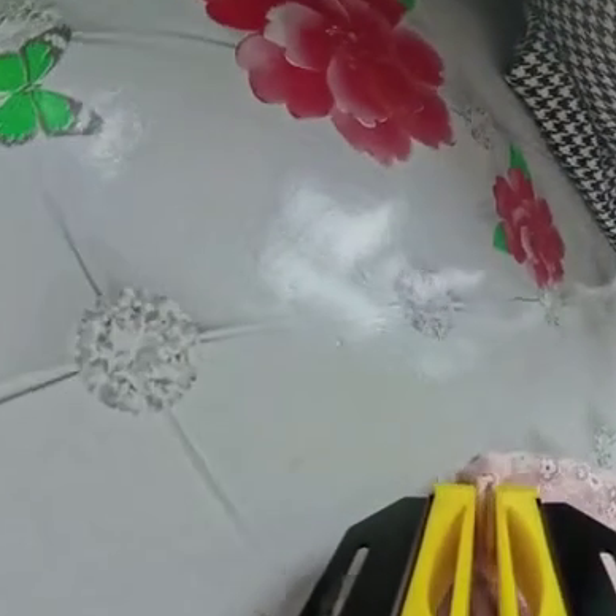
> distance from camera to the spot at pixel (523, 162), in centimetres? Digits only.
27
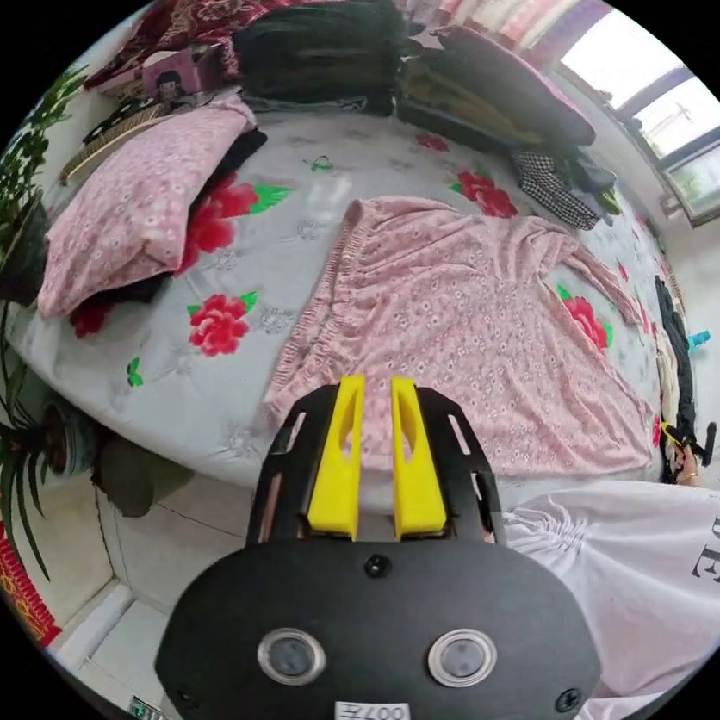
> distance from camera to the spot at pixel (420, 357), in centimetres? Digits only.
28
